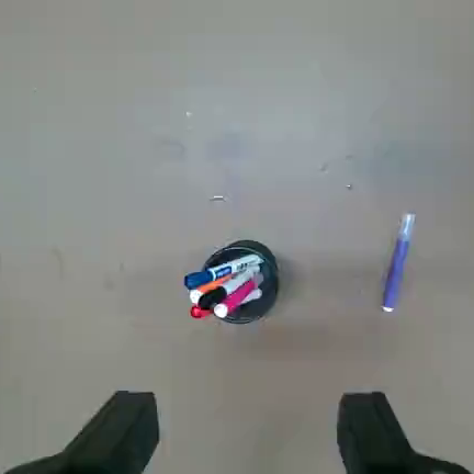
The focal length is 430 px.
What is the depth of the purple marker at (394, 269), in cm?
58.2
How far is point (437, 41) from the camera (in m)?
0.52
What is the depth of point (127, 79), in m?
0.54
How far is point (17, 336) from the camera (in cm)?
60.3
